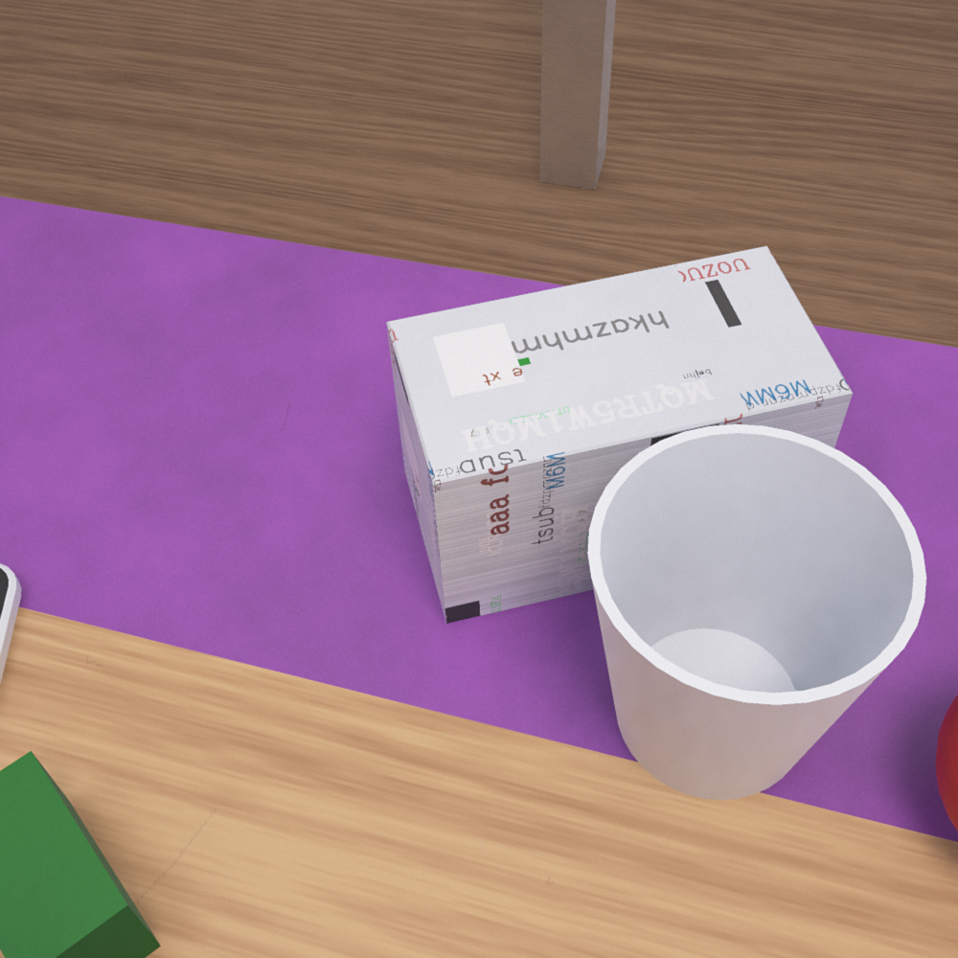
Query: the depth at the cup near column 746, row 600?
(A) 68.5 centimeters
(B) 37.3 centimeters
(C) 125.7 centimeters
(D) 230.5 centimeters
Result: B
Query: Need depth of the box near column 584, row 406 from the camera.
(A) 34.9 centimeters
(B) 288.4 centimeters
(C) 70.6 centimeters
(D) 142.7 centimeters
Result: A
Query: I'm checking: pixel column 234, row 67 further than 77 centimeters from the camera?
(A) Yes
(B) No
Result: A
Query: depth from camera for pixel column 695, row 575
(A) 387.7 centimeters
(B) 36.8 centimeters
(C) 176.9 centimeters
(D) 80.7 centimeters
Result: B
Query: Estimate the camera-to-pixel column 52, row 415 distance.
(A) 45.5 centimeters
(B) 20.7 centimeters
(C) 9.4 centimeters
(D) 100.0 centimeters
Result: A
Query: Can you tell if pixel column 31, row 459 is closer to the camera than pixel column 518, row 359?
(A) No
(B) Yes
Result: A
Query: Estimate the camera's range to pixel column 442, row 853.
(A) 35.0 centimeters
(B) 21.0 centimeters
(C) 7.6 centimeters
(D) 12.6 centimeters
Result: A
